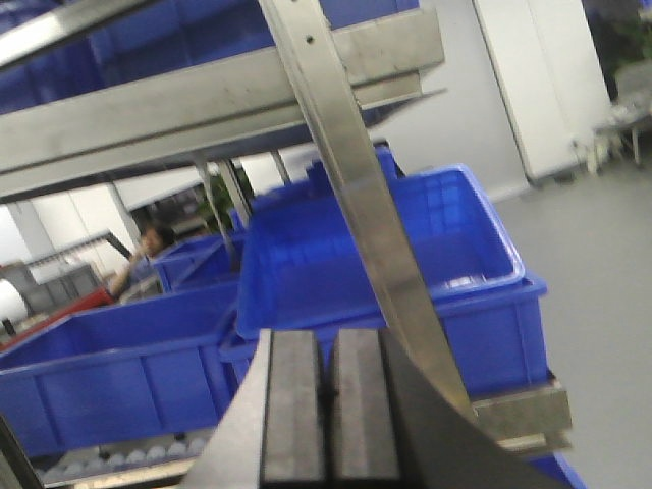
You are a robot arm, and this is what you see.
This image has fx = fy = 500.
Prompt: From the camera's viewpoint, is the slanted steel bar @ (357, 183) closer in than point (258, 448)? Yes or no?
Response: no

